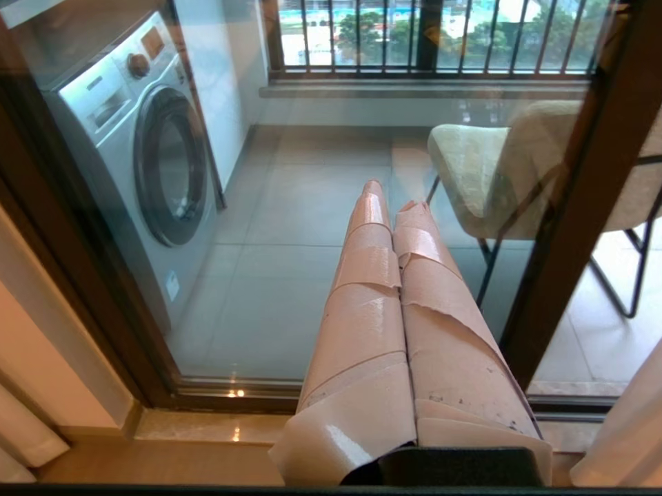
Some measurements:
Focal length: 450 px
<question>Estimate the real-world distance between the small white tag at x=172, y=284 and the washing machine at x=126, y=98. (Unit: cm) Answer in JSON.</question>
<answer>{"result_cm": 45.6}</answer>
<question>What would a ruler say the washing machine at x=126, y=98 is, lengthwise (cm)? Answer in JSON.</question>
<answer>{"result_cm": 46.3}</answer>
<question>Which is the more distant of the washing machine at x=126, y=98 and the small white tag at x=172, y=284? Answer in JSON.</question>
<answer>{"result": "small white tag"}</answer>
